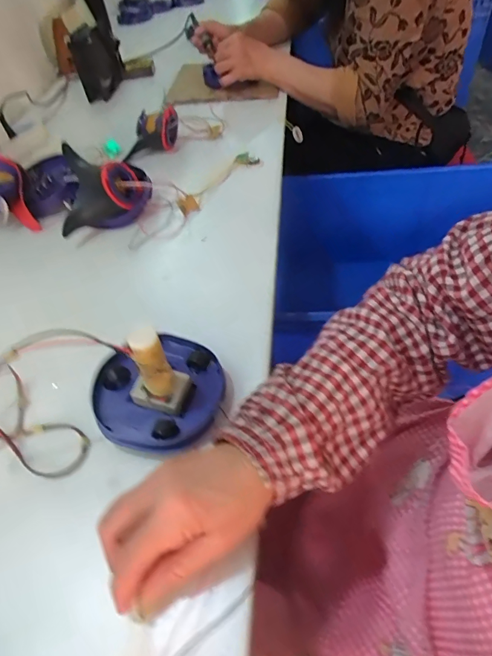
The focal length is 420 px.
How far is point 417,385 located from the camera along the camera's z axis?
0.344m

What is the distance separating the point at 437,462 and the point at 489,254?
227 mm

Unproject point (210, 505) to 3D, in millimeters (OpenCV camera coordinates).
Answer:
(-21, 108, 254)

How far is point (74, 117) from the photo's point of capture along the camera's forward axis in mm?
807

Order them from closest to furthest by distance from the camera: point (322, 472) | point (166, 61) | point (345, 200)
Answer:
point (322, 472)
point (345, 200)
point (166, 61)

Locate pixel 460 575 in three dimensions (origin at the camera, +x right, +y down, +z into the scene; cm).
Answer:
(15.8, 18.3, 31.0)

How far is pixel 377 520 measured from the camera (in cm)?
46.0

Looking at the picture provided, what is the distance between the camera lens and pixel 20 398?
1.273 feet

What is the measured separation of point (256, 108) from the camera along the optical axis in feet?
2.555

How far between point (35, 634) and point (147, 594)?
84 millimetres

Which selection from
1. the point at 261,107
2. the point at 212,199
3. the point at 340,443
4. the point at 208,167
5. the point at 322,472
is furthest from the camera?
the point at 261,107

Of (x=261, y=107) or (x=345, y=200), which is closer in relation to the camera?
(x=261, y=107)

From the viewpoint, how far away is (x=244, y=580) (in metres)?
0.278

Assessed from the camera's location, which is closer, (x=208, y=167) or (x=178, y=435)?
(x=178, y=435)

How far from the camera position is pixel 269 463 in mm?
272

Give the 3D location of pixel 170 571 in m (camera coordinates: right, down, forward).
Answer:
(-0.047, 0.150, 0.258)

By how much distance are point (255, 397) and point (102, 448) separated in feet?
0.448

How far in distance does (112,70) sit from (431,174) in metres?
0.691

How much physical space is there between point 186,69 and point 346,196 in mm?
432

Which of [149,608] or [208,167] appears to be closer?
[149,608]

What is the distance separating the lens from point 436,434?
48.1cm

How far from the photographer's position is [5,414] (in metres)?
0.388

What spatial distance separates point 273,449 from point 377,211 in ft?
2.473
